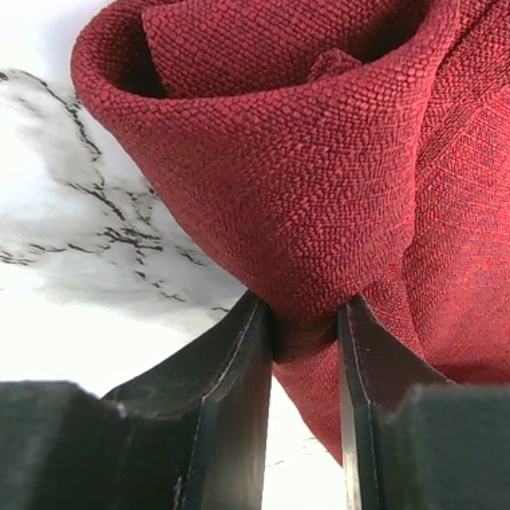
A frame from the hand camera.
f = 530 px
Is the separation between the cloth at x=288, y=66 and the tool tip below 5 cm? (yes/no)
No
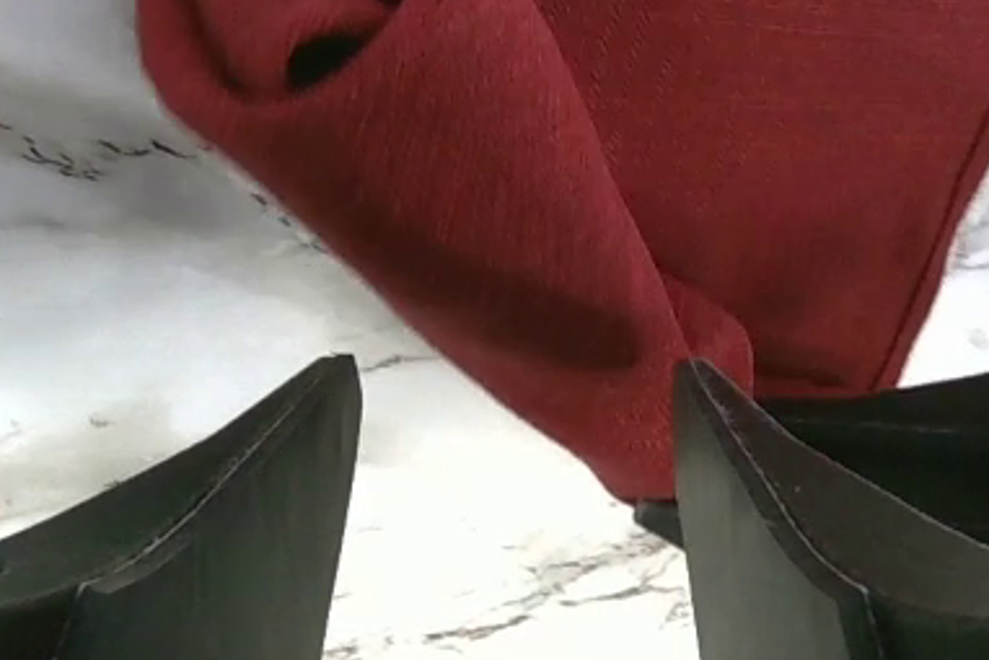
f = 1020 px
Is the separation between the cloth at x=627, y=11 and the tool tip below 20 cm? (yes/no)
Yes
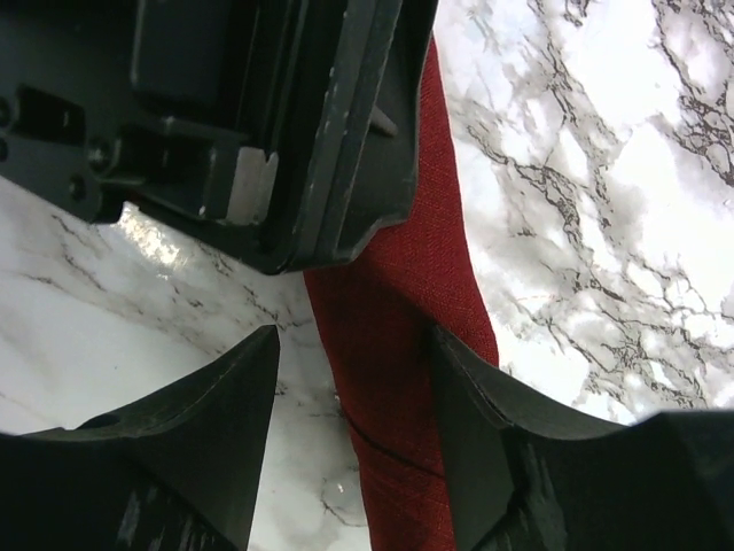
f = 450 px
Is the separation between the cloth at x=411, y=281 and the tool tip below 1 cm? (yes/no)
No
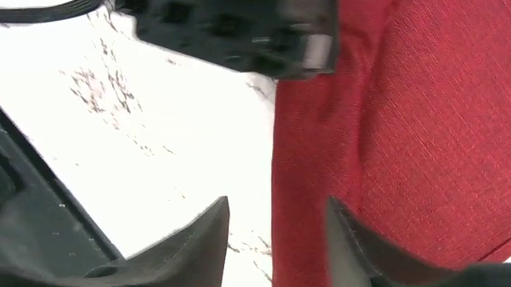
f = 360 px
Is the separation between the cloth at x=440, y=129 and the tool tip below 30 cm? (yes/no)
Yes
